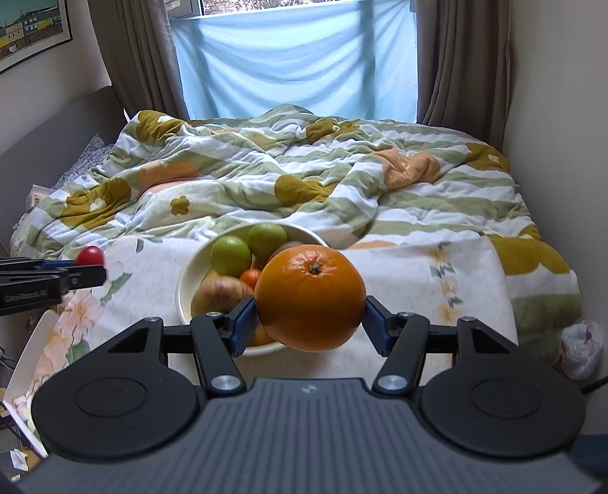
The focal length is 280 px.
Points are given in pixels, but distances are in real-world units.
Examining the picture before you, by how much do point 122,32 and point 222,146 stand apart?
3.471 ft

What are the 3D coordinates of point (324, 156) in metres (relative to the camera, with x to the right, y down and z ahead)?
(0.059, -0.264, 0.945)

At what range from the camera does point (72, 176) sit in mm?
920

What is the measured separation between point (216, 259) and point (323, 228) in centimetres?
30.1

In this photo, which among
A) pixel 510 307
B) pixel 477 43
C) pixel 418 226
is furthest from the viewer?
pixel 477 43

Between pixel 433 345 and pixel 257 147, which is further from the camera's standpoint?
pixel 257 147

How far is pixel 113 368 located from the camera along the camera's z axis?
2.07 inches

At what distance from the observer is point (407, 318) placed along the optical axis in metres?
0.09

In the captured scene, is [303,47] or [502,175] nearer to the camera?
[502,175]

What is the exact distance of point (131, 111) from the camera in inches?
52.22

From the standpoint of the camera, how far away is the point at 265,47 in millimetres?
1205

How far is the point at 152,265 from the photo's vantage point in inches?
15.39

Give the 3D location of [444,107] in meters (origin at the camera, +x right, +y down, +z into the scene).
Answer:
(0.627, -0.580, 1.103)

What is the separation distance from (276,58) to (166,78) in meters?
0.60

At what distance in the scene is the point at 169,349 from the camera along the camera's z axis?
0.08m

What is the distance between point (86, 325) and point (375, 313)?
1.373 feet

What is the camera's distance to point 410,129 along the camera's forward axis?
106.1 centimetres

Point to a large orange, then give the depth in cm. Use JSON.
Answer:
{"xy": [310, 296], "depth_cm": 11.2}
